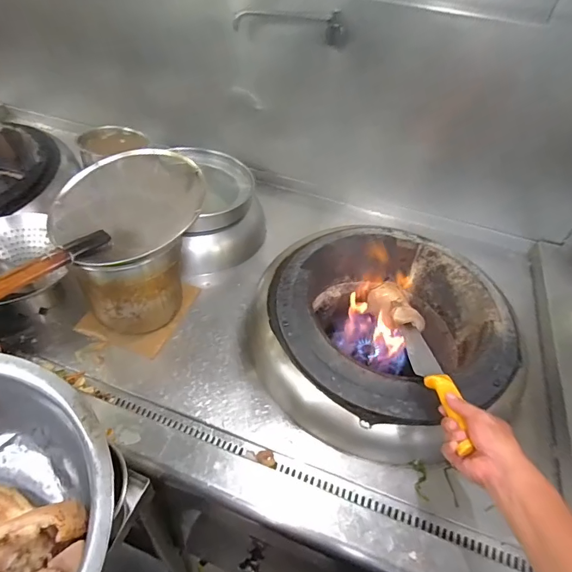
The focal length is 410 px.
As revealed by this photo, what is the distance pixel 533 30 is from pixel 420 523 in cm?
106.3

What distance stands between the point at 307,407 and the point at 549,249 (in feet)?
2.75

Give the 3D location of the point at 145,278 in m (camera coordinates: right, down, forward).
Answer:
(-0.267, -0.012, 0.765)

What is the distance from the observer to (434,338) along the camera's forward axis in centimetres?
97.1

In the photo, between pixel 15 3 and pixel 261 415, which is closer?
pixel 261 415

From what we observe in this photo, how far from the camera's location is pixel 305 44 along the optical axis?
1093mm

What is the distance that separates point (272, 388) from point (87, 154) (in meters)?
0.81

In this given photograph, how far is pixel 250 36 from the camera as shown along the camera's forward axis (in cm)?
106.3

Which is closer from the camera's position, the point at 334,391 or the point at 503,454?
the point at 503,454

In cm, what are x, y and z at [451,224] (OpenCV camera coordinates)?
(48.2, -17.7, 126.9)

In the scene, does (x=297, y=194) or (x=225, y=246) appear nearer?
(x=225, y=246)

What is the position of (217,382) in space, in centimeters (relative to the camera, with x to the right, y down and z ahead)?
(-14.2, 20.0, 82.7)

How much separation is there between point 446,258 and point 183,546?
914 mm

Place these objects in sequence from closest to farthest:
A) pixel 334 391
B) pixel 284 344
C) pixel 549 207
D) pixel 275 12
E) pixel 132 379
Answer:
pixel 334 391 → pixel 284 344 → pixel 132 379 → pixel 275 12 → pixel 549 207

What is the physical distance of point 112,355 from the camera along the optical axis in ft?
2.79

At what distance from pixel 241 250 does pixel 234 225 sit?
73mm

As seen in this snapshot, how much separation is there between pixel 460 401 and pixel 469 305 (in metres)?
0.34

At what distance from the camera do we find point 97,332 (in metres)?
0.83

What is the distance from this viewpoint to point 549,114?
1075 millimetres

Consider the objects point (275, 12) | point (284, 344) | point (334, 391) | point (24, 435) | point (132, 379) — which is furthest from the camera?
point (275, 12)

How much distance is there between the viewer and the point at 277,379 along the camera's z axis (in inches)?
30.97

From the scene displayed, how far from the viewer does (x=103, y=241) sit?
71.9 cm

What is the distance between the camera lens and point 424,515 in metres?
0.66
